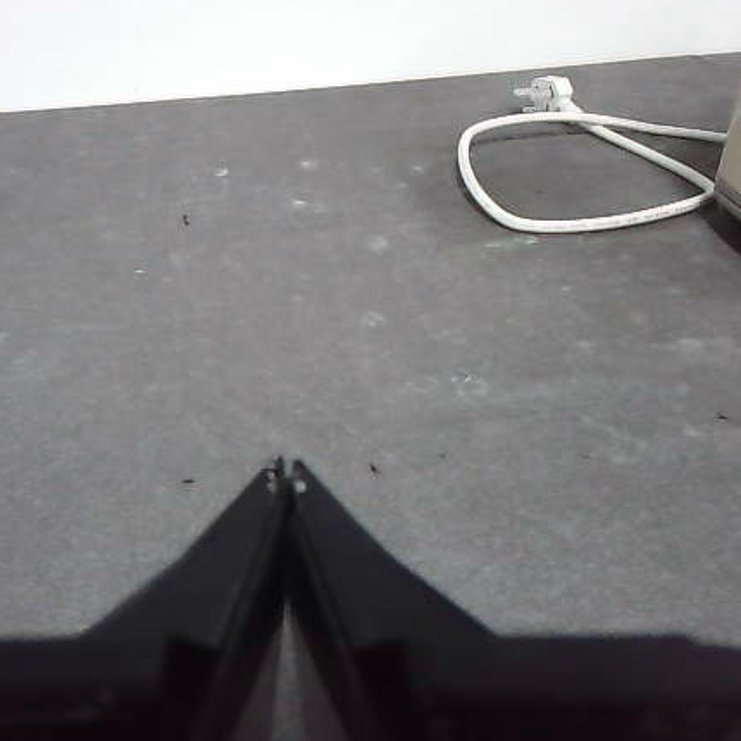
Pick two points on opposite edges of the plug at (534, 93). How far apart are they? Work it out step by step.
True size ≈ 4.5 cm
Opposite edges: (514, 93), (572, 93)
Apparent size = 572 − 514 = 58 px
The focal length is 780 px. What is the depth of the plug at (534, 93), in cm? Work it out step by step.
Depth = focal length × true size / apparent size = 780 × 4.5 / 58 = 60.5 cm
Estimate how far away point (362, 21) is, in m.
0.737
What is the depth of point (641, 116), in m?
0.640
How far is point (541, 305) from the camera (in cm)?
40.3
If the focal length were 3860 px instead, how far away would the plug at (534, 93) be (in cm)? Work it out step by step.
Depth = focal length × true size / apparent size = 3860 × 4.5 / 58 = 299.5 cm
